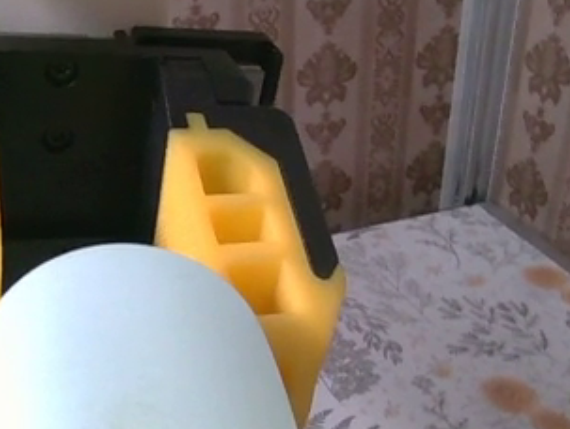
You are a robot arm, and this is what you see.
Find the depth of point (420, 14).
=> I'd estimate 82.9 centimeters.
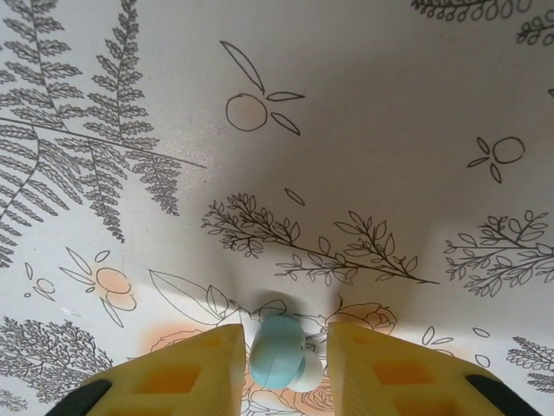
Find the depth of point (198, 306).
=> I'd estimate 10.3 centimeters.
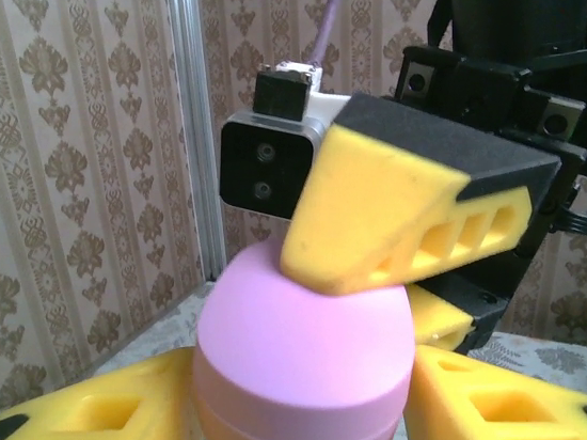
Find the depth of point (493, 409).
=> I'd estimate 6.8 centimeters.
